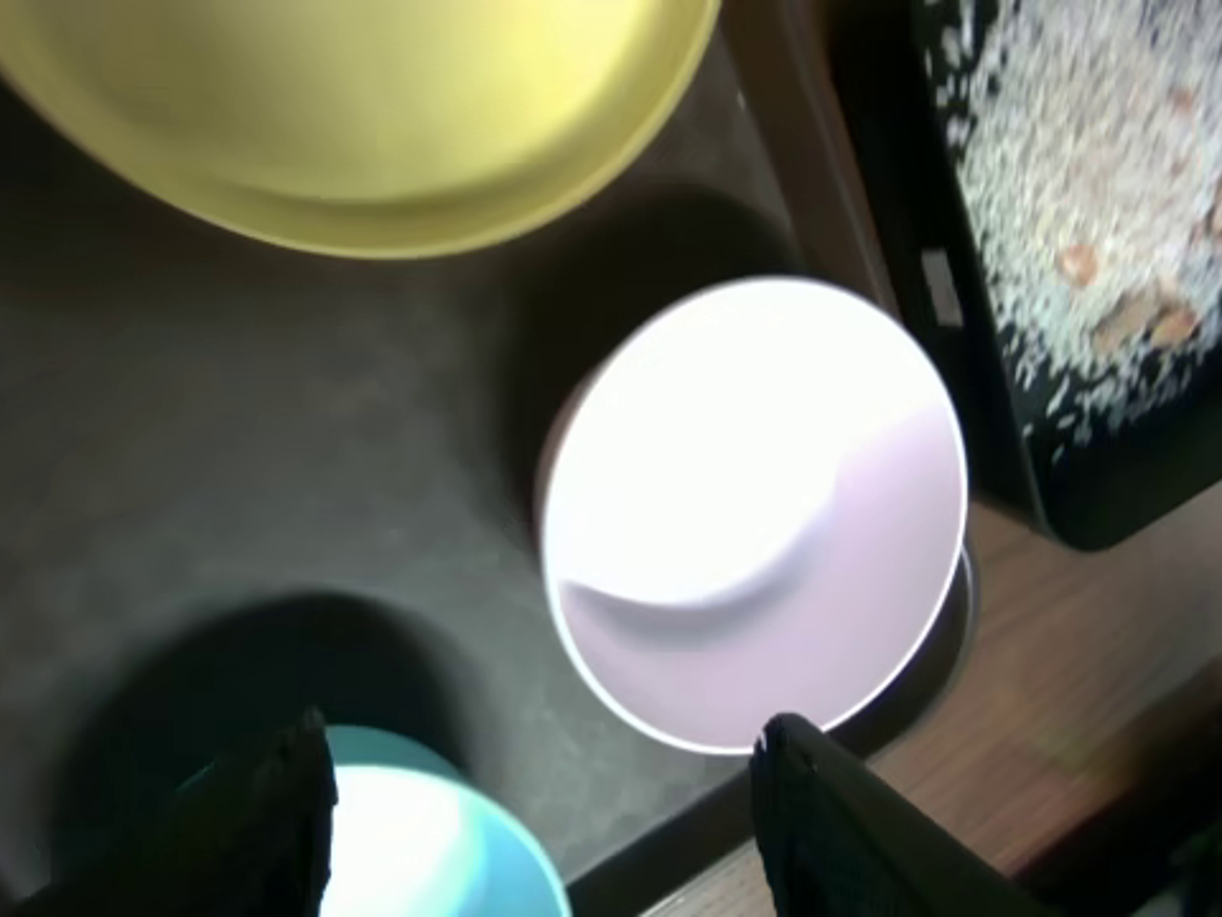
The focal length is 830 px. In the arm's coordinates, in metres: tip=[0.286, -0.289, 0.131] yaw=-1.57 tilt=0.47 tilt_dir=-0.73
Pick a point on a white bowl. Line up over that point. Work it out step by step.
White bowl: at (752, 487)
Where the gripper would land: (380, 533)
Gap right in the image: about 0.110 m
Gap up in the image: about 0.009 m
Image right, in the arm's axes = (cos(yaw), sin(yaw)) = (cos(-1.57), sin(-1.57)) = (0.001, -1.000)
Image up, in the arm's axes = (-sin(yaw), cos(yaw)) = (1.000, 0.001)
Move = gap right * image right + gap up * image up = 0.110 * (0.001, -1.000) + 0.009 * (1.000, 0.001) = (0.009, -0.110) m
Goal = tip + move = (0.286, -0.289) + (0.009, -0.110) = (0.295, -0.399) m
Distance to move = sqrt(0.009^2 + (-0.110)^2) = 0.110 m
Lined up before the move (within 0.02 m)? 0.110 >= 0.02, so no
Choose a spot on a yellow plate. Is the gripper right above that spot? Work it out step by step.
Yellow plate: at (372, 128)
Where the gripper would land: (380, 533)
Gap right in the image: about -0.001 m
Gap up in the image: about 0.103 m
Image right, in the arm's axes = (cos(yaw), sin(yaw)) = (cos(-1.57), sin(-1.57)) = (0.001, -1.000)
Image up, in the arm's axes = (-sin(yaw), cos(yaw)) = (1.000, 0.001)
Move = gap right * image right + gap up * image up = -0.001 * (0.001, -1.000) + 0.103 * (1.000, 0.001) = (0.103, 0.001) m
Goal = tip + move = (0.286, -0.289) + (0.103, 0.001) = (0.389, -0.288) m
Distance to move = sqrt(0.103^2 + 0.001^2) = 0.103 m
Lined up (within 0.02 m)? 0.103 >= 0.02, so no
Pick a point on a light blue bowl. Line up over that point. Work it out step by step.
Light blue bowl: at (434, 854)
Where the gripper would land: (380, 533)
Gap right in the image: about 0.013 m
Gap up in the image: about -0.092 m
Image right, in the arm's axes = (cos(yaw), sin(yaw)) = (cos(-1.57), sin(-1.57)) = (0.001, -1.000)
Image up, in the arm's axes = (-sin(yaw), cos(yaw)) = (1.000, 0.001)
Move = gap right * image right + gap up * image up = 0.013 * (0.001, -1.000) + (-0.092) * (1.000, 0.001) = (-0.092, -0.013) m
Goal = tip + move = (0.286, -0.289) + (-0.092, -0.013) = (0.194, -0.302) m
Distance to move = sqrt((-0.092)^2 + (-0.013)^2) = 0.093 m
Lined up before the move (within 0.02 m)? 0.093 >= 0.02, so no
